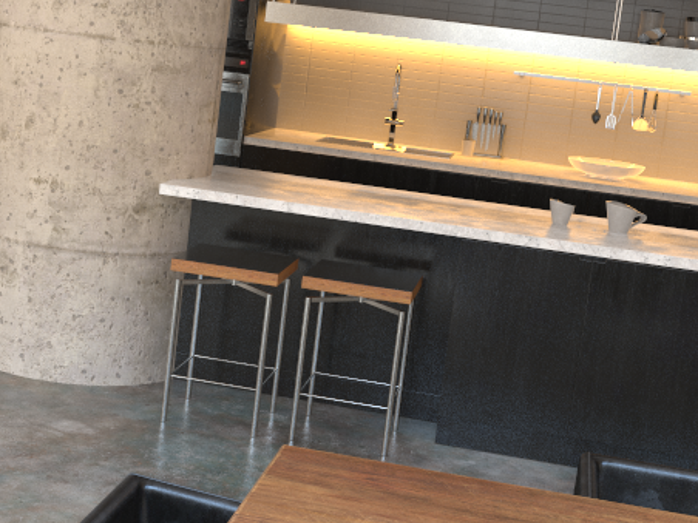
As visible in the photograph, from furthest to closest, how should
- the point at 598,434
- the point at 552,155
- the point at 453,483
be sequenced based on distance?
the point at 552,155
the point at 598,434
the point at 453,483

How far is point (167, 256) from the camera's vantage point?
20.4ft

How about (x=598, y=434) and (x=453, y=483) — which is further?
(x=598, y=434)

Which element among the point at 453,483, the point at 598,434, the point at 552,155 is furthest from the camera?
the point at 552,155

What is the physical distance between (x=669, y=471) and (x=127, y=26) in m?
3.35

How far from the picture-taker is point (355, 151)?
8.60 metres

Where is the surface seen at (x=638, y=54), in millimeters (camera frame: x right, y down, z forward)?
(1212, -869, 5767)

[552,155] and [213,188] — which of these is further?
[552,155]

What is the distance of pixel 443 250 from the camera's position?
20.1 ft

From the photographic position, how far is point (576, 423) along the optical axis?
19.1 feet

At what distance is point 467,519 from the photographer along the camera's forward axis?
285cm

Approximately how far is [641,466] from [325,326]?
2.93m

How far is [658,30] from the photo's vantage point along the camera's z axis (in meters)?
8.90

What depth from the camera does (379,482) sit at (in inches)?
118

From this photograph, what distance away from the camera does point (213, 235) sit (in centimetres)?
628

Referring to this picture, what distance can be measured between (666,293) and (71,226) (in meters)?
2.55

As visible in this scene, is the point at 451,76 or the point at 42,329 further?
the point at 451,76

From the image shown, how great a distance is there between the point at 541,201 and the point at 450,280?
8.02 feet

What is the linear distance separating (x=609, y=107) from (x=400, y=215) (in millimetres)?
3830

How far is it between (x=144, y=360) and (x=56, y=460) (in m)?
1.18

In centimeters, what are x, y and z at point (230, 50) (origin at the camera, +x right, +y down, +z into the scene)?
(-75, -134, 859)

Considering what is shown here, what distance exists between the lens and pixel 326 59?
31.3 feet

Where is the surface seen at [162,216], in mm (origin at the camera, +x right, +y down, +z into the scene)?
(-839, -202, 6139)
